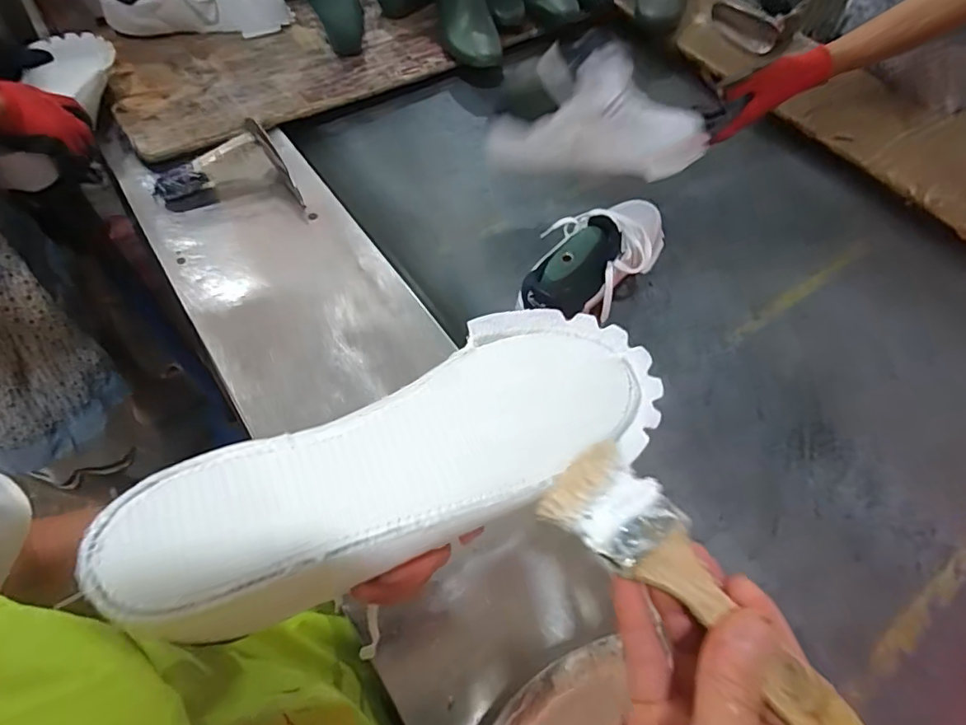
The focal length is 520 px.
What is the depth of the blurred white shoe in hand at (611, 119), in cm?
67.7
